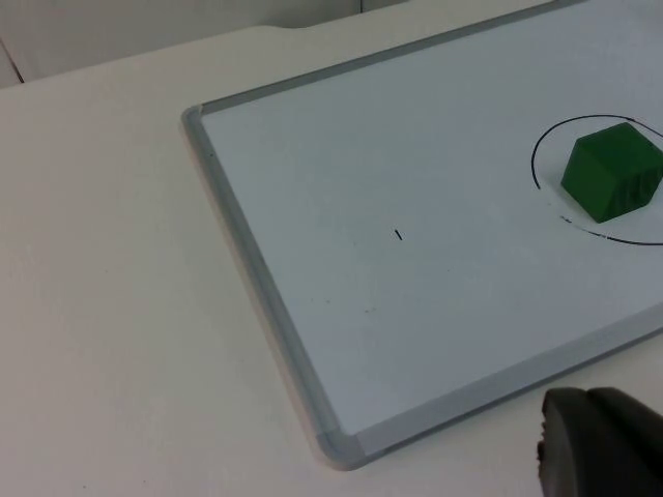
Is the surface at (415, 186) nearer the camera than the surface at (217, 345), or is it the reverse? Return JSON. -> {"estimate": "surface at (217, 345)"}
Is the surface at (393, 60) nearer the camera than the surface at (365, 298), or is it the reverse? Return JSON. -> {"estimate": "surface at (365, 298)"}
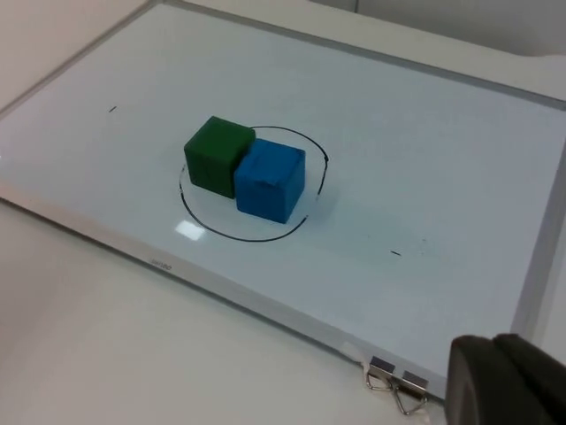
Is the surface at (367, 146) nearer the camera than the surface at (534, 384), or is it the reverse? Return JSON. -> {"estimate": "surface at (534, 384)"}
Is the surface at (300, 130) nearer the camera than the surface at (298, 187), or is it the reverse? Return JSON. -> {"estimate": "surface at (298, 187)"}
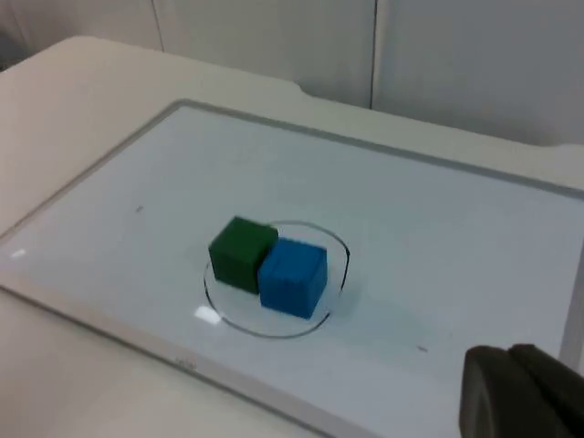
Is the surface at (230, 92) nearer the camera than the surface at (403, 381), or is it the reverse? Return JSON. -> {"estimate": "surface at (403, 381)"}
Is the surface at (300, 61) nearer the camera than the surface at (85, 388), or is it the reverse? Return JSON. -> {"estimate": "surface at (85, 388)"}
